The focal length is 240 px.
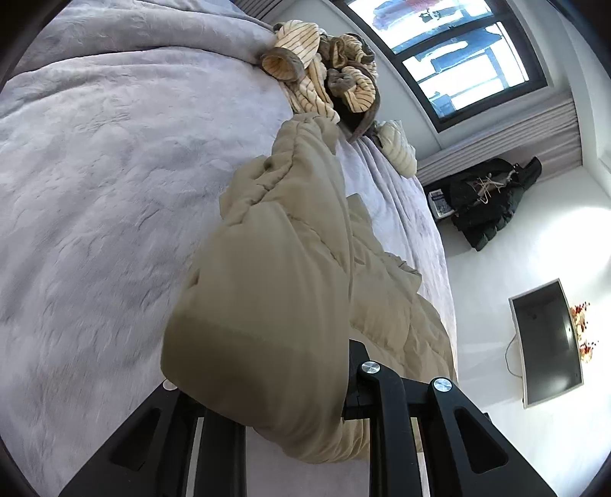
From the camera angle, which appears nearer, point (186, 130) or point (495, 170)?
point (186, 130)

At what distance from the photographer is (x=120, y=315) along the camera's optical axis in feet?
0.45

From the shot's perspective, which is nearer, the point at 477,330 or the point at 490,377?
the point at 490,377

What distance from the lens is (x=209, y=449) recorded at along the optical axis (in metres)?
0.04

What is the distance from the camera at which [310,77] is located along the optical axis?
0.51 metres

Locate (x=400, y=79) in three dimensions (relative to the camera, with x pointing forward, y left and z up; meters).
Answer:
(1.153, -0.631, 1.229)

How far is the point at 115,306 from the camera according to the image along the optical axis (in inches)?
5.35

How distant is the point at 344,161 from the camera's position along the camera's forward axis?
55.6 centimetres

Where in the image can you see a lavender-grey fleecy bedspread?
(96, 183)

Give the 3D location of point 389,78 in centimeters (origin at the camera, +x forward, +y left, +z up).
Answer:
(116.5, -55.3, 122.6)

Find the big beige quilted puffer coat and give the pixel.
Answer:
(267, 275)

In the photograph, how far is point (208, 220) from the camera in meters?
0.23

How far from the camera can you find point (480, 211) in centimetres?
138.9

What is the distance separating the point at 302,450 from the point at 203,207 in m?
0.23

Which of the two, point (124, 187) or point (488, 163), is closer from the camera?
point (124, 187)

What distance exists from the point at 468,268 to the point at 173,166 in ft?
6.41

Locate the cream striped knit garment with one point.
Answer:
(301,49)

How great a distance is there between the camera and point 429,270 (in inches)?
31.49

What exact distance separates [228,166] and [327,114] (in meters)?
0.33

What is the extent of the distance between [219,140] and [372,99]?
1.712ft
